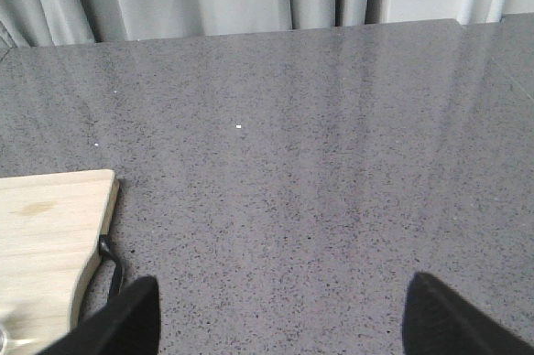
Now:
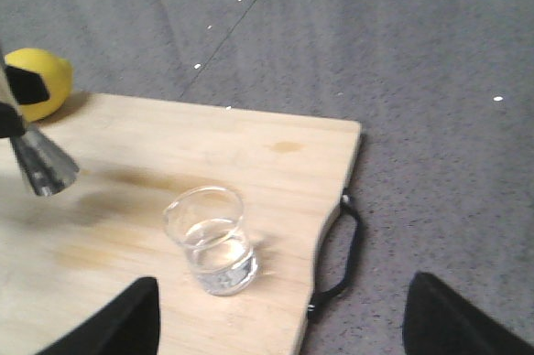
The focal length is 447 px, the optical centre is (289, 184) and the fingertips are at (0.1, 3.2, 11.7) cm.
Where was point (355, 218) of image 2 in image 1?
[115, 261]
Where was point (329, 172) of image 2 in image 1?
[83, 224]
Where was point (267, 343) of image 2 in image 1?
out of view
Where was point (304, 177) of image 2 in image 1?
[57, 235]
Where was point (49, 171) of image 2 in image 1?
out of view
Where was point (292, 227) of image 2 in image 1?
[45, 288]
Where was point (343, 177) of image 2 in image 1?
[97, 226]
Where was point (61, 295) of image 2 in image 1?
out of view
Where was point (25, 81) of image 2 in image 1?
out of view
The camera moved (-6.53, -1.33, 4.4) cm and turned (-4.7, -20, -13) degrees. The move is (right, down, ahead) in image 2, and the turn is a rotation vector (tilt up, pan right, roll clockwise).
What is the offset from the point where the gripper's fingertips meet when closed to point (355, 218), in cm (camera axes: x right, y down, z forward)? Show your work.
In image 1: (115, 261)
Lens distortion: small
Corrected for the turn = (115, 261) rotated by (4.7, 20, 13) degrees = (271, 199)
Parallax in x = 271 - 355 = -84 px
Pixels from centre = 271 - 289 = -18 px
Depth = (focal length · move right - pixels from centre · move ahead) / parallax = (447 · (-6.53) - (-18) · 4.4) / (-84) = (-2918.91 - (-79.2)) / (-84) = -2839.71 / (-84) = 33.8 cm
Right of the camera = (x - centre x) · depth / focal length = (355 - 289) · 33.8 / 447 = 5.0 cm
Down from the camera = (y - centre y) · depth / focal length = (218 - 184) · 33.8 / 447 = 2.6 cm
Offset = (right, down, depth) - fingertips = (5.0, 2.6, 33.8) - (0.1, 3.2, 11.7) = (4.9, -0.6, 22.1) cm
Between the fingers? no
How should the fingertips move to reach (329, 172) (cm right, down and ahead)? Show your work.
In image 1: (83, 224)
Lens distortion: small
Corrected for the turn = (83, 224) rotated by (4.7, 20, 13) degrees = (252, 159)
Parallax in x = 252 - 329 = -77 px
Pixels from centre = 252 - 289 = -37 px
Depth = (focal length · move right - pixels from centre · move ahead) / parallax = (447 · (-6.53) - (-37) · 4.4) / (-77) = (-2918.91 - (-162.8)) / (-77) = -2756.11 / (-77) = 35.8 cm
Right of the camera = (x - centre x) · depth / focal length = (329 - 289) · 35.8 / 447 = 3.2 cm
Down from the camera = (y - centre y) · depth / focal length = (172 - 184) · 35.8 / 447 = -1.0 cm
Offset = (right, down, depth) - fingertips = (3.2, -1.0, 35.8) - (0.1, 3.2, 11.7) = (3.1, -4.2, 24.1) cm
Between the fingers? no
